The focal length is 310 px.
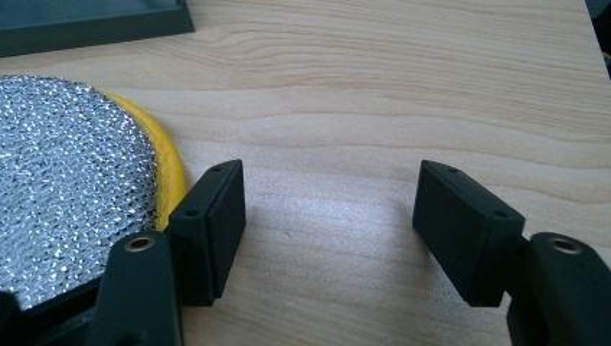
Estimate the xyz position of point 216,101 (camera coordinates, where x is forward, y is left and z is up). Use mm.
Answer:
(134, 38, 30)

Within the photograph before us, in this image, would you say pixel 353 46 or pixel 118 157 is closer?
pixel 118 157

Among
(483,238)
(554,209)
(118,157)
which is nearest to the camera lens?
(483,238)

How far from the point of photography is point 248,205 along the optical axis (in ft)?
0.367

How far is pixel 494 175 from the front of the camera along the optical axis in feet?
0.388

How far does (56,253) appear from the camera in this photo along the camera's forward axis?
0.075 metres

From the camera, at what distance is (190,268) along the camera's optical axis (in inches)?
2.58

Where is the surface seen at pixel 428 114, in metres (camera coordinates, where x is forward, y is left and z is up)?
(0.132, -0.052, 0.024)

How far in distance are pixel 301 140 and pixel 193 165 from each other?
1.68 inches

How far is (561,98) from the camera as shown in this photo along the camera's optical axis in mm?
136

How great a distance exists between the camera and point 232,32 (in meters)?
0.155

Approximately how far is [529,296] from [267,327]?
0.068 m

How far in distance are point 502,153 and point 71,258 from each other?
145 millimetres

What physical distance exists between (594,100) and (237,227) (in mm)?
160

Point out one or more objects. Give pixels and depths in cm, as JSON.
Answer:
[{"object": "scrubber", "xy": [65, 188], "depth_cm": 8.3}]

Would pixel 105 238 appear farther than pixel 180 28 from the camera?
No

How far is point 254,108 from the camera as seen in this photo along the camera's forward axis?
0.434ft

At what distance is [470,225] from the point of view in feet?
0.227
